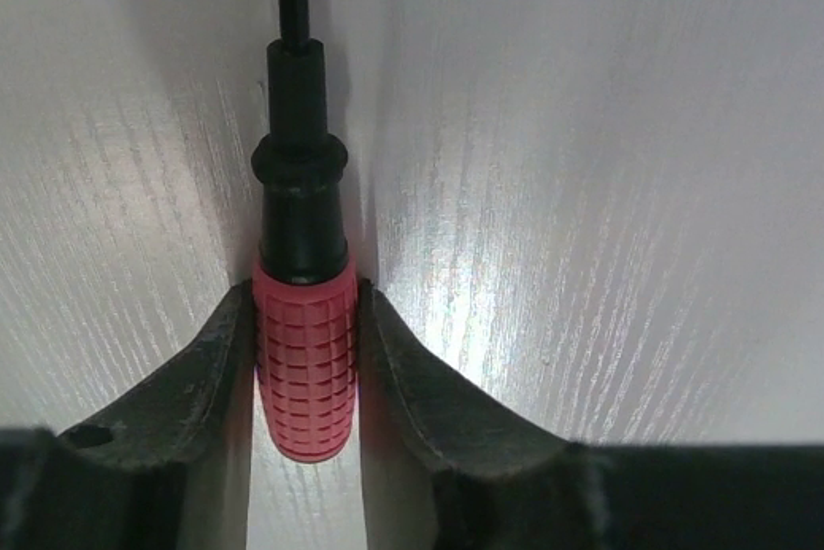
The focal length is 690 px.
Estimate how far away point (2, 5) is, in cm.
10.9
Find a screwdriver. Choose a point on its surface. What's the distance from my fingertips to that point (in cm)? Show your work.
Where the fingertips would meet: pixel (309, 299), depth: about 14.9 cm
Screwdriver: pixel (304, 269), depth: about 12.4 cm
Forward = object depth - fingertip depth = 12.4 - 14.9 = -2.5 cm
Right of the fingertips: about -0.1 cm
Down from the fingertips: about -0.8 cm
Distance = sqrt(forward^2 + right^2 + down^2) = sqrt((-2.5)^2 + (-0.1)^2 + (-0.8)^2) = 2.6 cm
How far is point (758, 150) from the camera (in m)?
0.12
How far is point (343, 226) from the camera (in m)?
0.13
